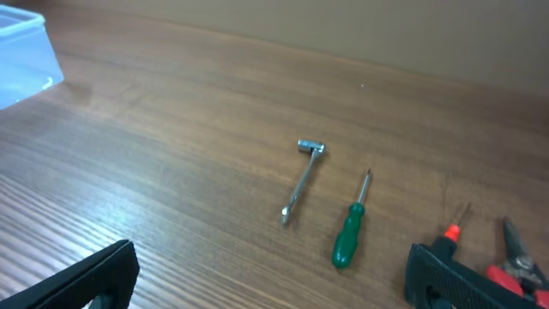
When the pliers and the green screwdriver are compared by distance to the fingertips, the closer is the green screwdriver.
